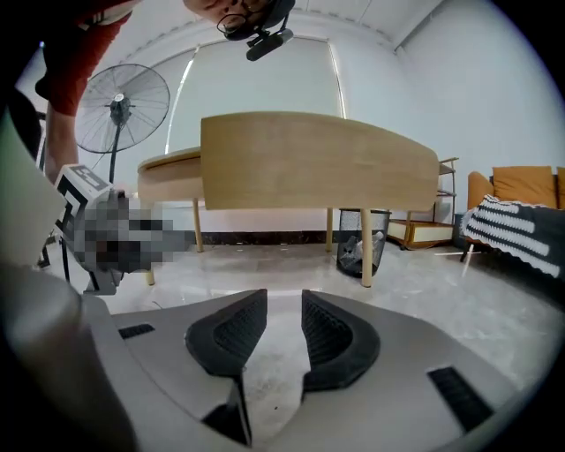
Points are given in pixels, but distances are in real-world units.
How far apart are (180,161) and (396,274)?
36.64 inches

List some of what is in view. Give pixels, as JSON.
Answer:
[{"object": "orange sofa", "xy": [521, 188]}, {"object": "standing fan", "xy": [119, 110]}, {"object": "wire bin", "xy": [350, 244]}]

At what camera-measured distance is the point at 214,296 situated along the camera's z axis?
39.8cm

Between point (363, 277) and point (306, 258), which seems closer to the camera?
point (363, 277)

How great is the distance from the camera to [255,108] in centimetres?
98.8

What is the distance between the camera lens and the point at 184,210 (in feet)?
2.947

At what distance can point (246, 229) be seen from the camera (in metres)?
0.945

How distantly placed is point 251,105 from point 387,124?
1.302m

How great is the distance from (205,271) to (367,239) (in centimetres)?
70.2

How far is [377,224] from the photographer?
444 mm

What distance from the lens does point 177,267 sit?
1.879ft

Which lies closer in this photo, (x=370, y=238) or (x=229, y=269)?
(x=370, y=238)

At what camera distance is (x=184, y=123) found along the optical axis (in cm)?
94.8

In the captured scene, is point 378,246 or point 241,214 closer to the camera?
point 378,246

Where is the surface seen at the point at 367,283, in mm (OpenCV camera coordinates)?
(302, 215, 415)

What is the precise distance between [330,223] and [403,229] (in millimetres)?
616

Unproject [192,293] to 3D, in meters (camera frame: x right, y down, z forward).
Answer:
(-0.337, 0.251, 0.397)

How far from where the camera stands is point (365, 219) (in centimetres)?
41.5
